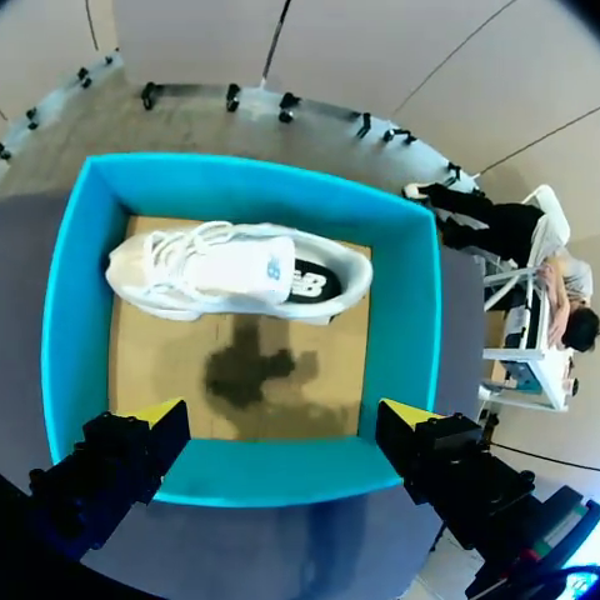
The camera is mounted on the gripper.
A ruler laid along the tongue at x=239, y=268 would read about ten centimetres.
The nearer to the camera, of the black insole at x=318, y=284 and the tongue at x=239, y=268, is the tongue.
